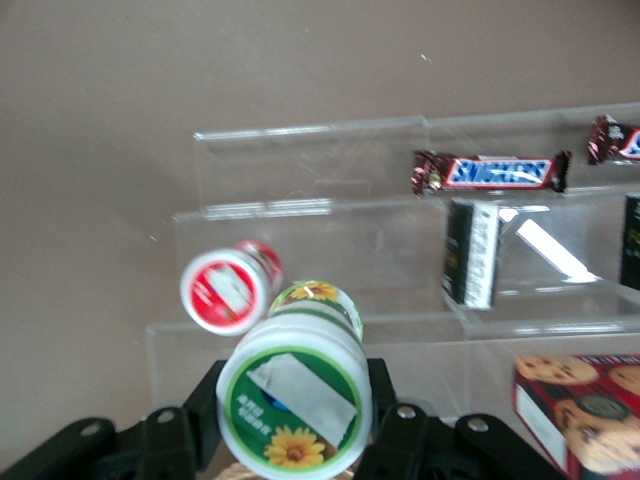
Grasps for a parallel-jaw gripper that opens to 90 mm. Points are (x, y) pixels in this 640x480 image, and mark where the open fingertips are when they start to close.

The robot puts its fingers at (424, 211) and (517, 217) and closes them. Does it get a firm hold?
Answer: Yes

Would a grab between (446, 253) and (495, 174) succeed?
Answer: No

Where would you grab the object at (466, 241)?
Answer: [[415, 254], [515, 255]]

